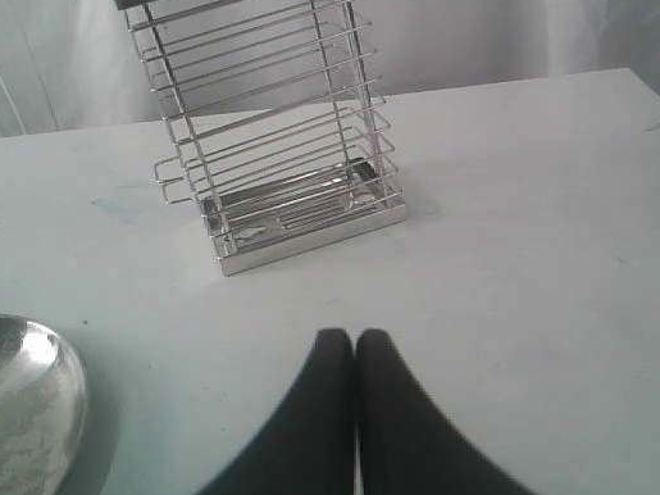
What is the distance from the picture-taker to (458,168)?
0.530 metres

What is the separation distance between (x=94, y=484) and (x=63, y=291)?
0.184 m

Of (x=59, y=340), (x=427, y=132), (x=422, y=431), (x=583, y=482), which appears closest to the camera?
(x=422, y=431)

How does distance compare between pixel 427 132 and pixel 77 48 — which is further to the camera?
pixel 77 48

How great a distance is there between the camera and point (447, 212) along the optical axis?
0.476 meters

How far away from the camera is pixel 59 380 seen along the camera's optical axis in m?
0.384

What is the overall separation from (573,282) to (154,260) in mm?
296

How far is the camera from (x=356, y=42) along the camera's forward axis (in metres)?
0.455

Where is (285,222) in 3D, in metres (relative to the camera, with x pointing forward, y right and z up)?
(0.491, -0.035, 0.020)

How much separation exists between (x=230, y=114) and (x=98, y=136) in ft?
0.488

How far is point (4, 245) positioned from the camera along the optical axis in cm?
53.6

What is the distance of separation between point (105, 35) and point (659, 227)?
654 mm

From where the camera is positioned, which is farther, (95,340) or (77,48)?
(77,48)

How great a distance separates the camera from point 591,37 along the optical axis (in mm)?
724

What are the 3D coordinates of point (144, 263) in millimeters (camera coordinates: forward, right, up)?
(479, -139, -12)

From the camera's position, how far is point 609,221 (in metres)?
0.435

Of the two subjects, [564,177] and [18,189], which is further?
[18,189]

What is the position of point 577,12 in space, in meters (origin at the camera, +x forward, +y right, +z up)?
(0.709, 0.283, 0.269)

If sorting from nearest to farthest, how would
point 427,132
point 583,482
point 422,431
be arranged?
1. point 422,431
2. point 583,482
3. point 427,132

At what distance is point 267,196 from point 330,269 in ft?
0.401

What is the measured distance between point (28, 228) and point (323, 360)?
0.522 m

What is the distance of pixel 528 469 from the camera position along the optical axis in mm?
288

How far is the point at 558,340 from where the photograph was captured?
35.1 cm
